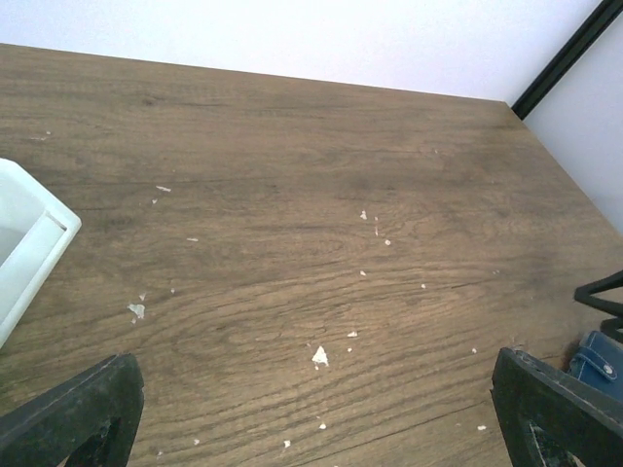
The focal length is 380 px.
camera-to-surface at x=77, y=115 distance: 42.3 centimeters.
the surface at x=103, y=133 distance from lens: 42.0 centimeters.
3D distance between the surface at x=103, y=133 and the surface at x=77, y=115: 3.9 centimeters.
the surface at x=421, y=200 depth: 52.9 centimeters.
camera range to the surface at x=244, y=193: 43.4 centimeters.
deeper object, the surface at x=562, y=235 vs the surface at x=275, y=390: The surface at x=562, y=235.
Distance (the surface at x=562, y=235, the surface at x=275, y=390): 51.7 centimeters.
